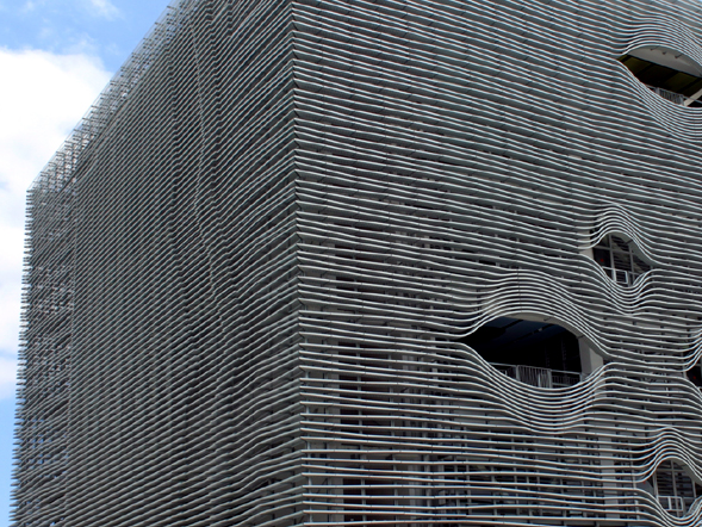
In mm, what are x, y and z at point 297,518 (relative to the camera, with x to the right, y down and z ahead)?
(-1177, 5660, 22586)

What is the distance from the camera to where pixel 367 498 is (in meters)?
22.5

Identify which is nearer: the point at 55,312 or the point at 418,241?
the point at 418,241

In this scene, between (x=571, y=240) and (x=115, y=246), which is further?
(x=115, y=246)

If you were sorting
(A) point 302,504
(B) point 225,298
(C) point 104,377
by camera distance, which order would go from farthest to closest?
1. (C) point 104,377
2. (B) point 225,298
3. (A) point 302,504

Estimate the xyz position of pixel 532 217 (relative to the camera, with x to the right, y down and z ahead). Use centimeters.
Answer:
(497, -127, 2736)

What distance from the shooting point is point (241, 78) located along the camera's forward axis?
28205 millimetres

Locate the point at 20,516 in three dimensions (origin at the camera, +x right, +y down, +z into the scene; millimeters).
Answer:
(-11933, 9259, 38338)

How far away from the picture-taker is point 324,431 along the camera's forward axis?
22833 millimetres

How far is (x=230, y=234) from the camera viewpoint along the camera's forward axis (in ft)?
90.0

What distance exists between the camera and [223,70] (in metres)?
29.5

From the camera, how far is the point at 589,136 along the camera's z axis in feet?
97.0

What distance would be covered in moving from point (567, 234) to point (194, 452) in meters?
11.7

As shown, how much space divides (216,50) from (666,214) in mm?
14361

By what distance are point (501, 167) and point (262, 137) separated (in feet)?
21.1

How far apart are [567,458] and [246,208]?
10623mm

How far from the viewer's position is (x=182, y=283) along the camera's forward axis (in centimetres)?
2969

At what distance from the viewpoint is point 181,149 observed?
31.2 meters

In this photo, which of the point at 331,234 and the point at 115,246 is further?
the point at 115,246

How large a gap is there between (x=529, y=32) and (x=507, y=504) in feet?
46.6

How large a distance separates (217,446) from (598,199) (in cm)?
1274

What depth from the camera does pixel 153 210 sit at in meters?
32.6

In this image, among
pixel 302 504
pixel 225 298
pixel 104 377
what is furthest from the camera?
pixel 104 377
